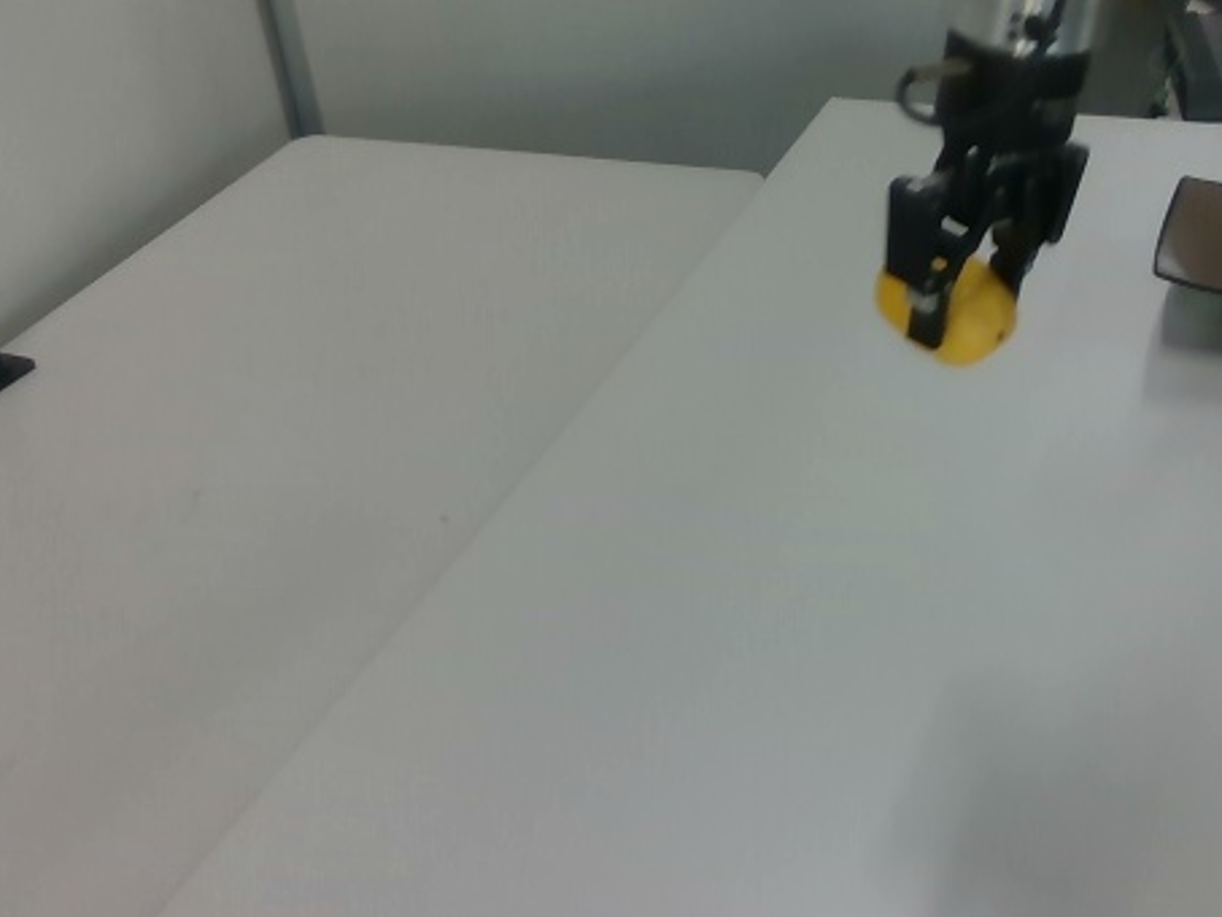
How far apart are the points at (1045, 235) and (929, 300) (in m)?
0.094
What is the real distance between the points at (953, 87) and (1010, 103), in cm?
3.3
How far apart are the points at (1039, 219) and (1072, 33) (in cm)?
13.2
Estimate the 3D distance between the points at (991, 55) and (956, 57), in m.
0.021
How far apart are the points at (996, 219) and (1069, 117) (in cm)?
7.2
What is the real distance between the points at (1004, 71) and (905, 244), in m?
0.103
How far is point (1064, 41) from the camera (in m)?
0.818
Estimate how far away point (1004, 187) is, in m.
0.884
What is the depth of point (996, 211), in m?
0.894
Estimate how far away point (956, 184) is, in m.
0.872
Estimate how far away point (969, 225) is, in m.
0.891
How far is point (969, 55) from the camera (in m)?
0.845
